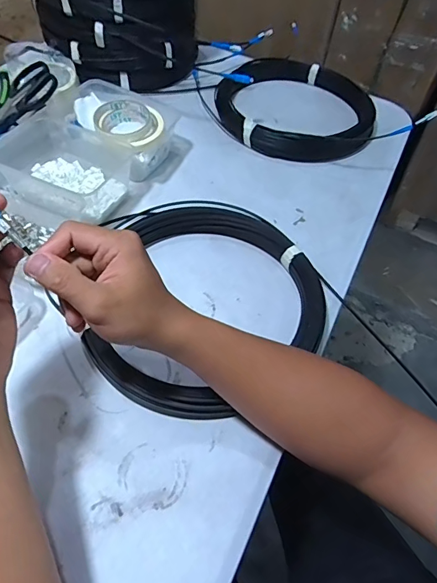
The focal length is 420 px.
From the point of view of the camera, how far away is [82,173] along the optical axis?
0.63 meters

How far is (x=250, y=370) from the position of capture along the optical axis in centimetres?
36.1

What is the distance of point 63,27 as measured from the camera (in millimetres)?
704

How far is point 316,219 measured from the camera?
62.6 cm

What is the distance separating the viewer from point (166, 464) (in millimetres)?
410

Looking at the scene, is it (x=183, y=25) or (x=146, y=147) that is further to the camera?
(x=183, y=25)

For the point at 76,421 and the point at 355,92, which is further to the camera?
the point at 355,92

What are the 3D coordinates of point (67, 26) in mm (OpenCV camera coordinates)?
(-249, -435, 699)

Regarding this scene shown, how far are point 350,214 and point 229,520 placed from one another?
17.81 inches

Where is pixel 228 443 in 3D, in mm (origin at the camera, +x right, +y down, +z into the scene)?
(10, 152, 424)

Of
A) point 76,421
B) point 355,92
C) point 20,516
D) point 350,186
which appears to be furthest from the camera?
point 355,92

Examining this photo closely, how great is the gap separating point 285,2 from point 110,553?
4.812 ft

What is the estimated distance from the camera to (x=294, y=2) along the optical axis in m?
1.28

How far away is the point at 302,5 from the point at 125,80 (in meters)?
0.81

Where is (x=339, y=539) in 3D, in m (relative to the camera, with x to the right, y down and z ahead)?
(0.167, 0.342, 0.586)

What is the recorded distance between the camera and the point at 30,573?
0.903 feet

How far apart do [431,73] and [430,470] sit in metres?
1.25

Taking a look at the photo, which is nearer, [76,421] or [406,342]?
[76,421]

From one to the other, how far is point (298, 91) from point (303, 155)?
0.27 m

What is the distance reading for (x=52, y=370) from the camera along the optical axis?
0.46 metres

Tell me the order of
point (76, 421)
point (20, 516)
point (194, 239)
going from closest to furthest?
point (20, 516) < point (76, 421) < point (194, 239)

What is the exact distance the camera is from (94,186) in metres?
0.61

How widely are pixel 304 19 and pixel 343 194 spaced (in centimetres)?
93.1
